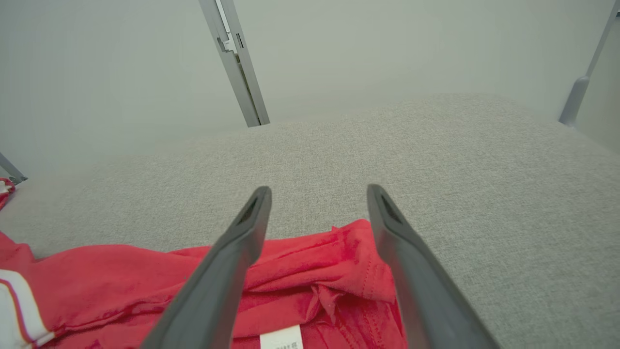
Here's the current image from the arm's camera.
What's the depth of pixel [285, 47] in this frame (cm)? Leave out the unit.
64.2

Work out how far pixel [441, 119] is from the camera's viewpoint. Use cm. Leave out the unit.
34.6

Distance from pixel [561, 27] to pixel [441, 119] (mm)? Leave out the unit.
631

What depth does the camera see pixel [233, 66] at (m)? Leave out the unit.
0.675

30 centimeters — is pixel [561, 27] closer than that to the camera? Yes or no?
No

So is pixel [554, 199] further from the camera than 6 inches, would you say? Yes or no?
Yes

